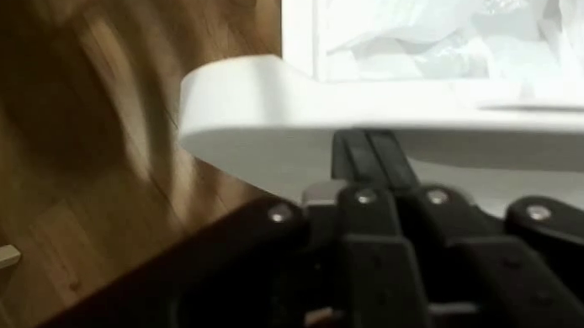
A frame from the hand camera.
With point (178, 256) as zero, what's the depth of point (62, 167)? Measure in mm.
1080
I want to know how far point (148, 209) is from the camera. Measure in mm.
1148
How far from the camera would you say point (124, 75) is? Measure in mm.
1112
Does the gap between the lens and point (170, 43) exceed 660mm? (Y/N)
Y
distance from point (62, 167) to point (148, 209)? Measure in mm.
201
